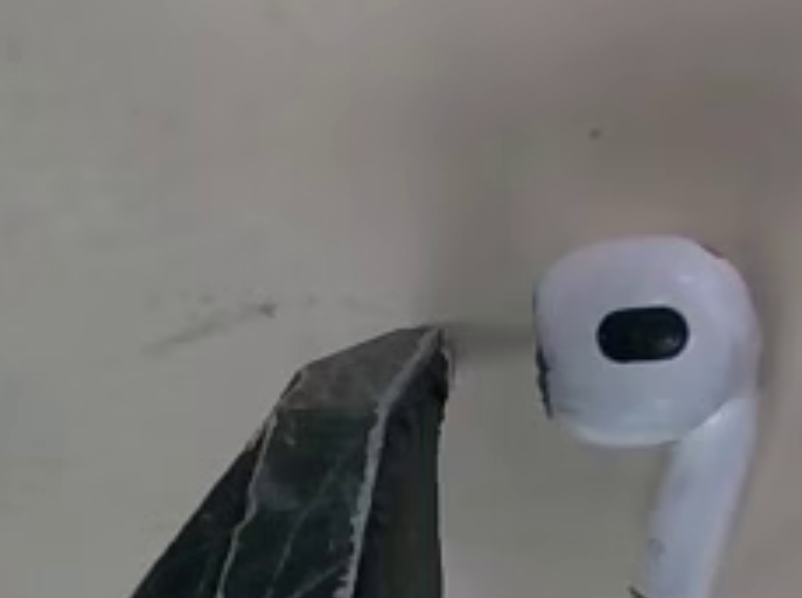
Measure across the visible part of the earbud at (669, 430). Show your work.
Real size ≈ 1.5 cm
Endpoints: (569, 430), (754, 430)
Apparent size = 754 - 569 = 185 px
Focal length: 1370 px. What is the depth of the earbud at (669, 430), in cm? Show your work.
Distance = focal length · real size / apparent size = 1370 · 1.5 / 185 = 11.1 cm
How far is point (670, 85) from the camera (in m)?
0.101
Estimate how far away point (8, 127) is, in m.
0.101
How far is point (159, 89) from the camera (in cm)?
10.0
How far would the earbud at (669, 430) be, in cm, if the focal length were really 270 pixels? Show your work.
Distance = focal length · real size / apparent size = 270 · 1.5 / 185 = 2.2 cm
